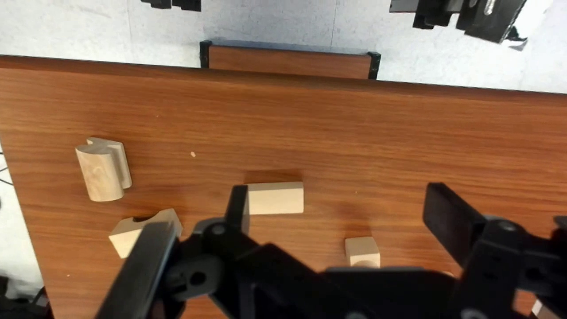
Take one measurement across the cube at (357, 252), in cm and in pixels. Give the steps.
True size ≈ 3.4 cm
Edges: (345, 252), (379, 252)
Size in the image = 379 - 345 = 34 px
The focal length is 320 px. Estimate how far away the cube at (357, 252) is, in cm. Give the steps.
Depth = focal length * true size / size in the image = 320 * 3.4 / 34 = 32.0 cm
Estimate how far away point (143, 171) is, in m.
0.33
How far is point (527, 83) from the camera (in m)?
1.08
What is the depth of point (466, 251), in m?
0.13
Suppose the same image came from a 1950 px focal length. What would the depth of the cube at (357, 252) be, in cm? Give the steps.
Depth = focal length * true size / size in the image = 1950 * 3.4 / 34 = 195.0 cm
